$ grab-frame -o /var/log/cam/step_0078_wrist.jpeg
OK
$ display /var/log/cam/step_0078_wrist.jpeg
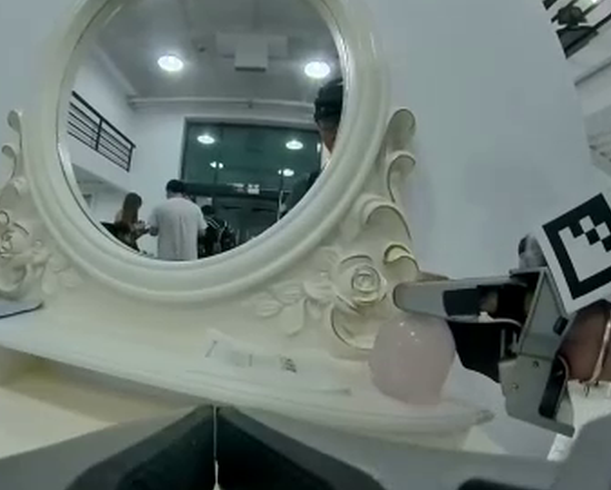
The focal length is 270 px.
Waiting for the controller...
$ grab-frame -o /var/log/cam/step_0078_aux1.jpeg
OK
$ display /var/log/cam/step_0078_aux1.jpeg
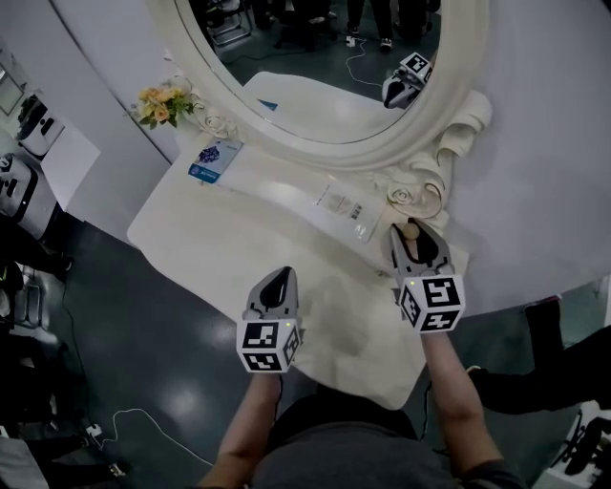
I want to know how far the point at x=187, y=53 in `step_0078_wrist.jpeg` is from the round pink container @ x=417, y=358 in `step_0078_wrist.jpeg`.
5.35 m
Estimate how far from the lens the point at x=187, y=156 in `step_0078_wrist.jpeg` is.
4.22 m
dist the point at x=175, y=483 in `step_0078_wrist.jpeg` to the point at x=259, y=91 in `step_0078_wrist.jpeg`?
5.11 m
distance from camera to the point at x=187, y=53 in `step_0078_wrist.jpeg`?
3.92 m
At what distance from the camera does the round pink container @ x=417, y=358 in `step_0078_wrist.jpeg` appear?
0.25 m
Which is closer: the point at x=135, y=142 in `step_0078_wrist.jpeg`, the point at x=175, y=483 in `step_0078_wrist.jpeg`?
the point at x=175, y=483 in `step_0078_wrist.jpeg`
